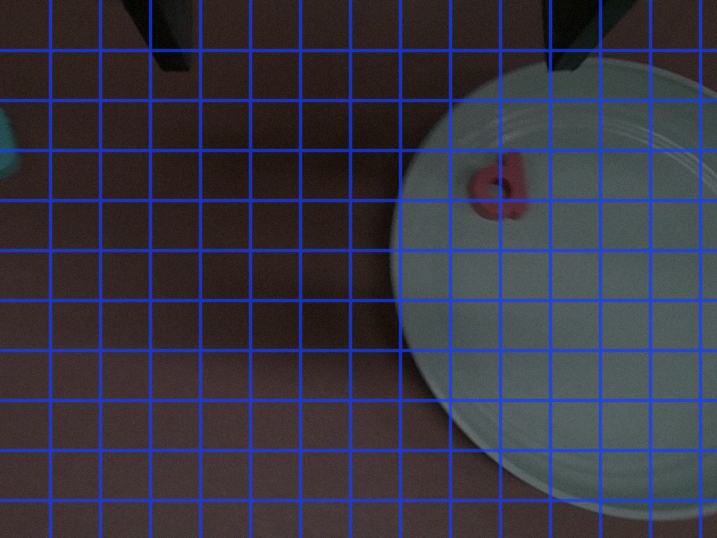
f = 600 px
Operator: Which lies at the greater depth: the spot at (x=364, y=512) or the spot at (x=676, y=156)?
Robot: the spot at (x=676, y=156)
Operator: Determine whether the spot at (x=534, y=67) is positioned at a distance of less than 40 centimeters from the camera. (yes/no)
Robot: yes
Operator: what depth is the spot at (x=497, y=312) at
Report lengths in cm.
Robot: 26.5 centimeters
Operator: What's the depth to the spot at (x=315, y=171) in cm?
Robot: 28.1 centimeters
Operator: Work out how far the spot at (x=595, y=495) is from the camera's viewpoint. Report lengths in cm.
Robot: 23.5 centimeters
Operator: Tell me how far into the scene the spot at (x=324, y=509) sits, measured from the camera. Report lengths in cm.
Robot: 24.1 centimeters
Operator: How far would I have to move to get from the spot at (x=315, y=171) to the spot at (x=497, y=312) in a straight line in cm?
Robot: 10.5 centimeters
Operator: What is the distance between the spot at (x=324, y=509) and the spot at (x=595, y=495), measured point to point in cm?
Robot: 10.7 centimeters
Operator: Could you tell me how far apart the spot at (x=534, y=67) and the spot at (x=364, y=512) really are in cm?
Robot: 20.6 centimeters
